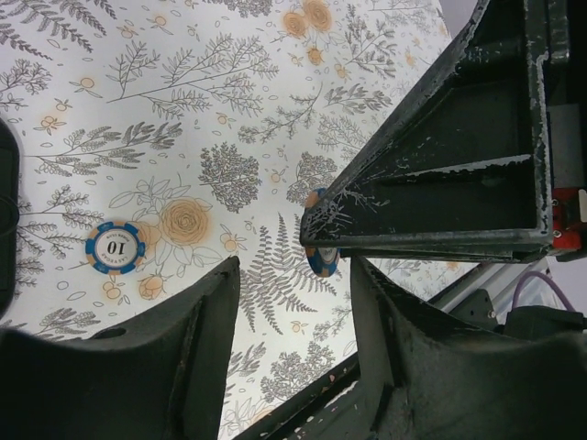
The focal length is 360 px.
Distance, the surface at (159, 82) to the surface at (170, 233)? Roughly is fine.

As the crow flies, the surface at (159, 82) to the surface at (170, 233) is 13 cm.

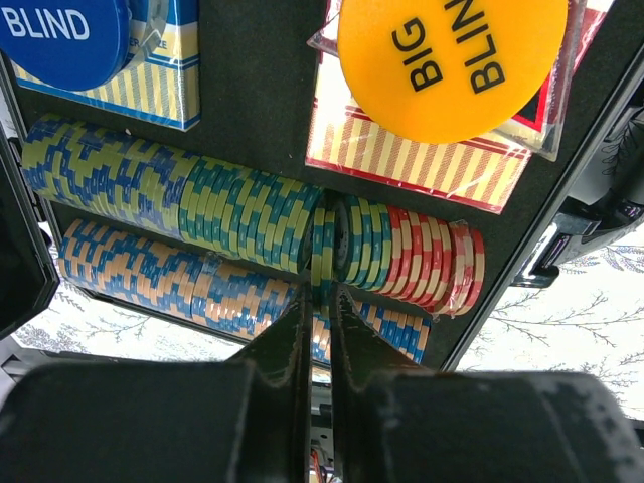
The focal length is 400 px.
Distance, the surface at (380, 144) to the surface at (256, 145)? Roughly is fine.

As the crow flies, the surface at (380, 144) to the surface at (256, 145) is 5 cm.

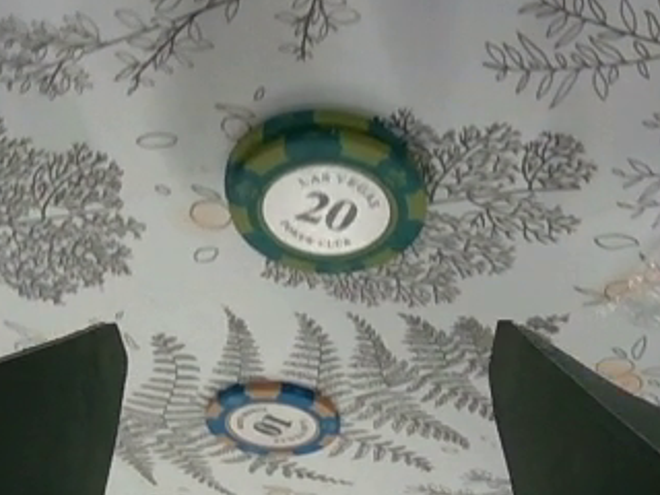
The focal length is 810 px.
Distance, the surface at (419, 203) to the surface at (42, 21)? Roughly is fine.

As the crow flies, the surface at (419, 203) to the surface at (42, 21) is 8 cm.

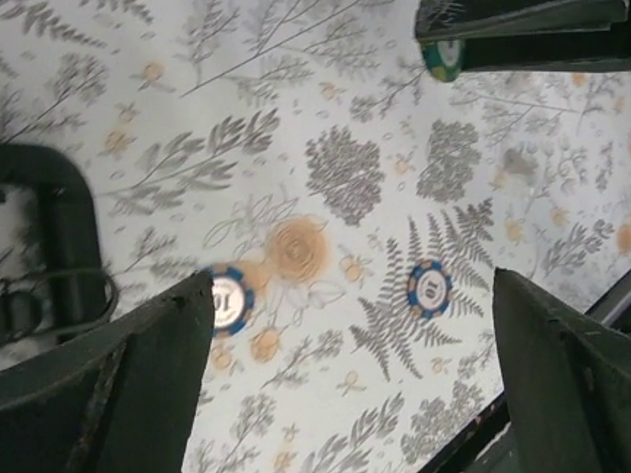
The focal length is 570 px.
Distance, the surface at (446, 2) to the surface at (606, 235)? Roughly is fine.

As the crow flies, the surface at (446, 2) to the surface at (606, 235) is 38 cm.

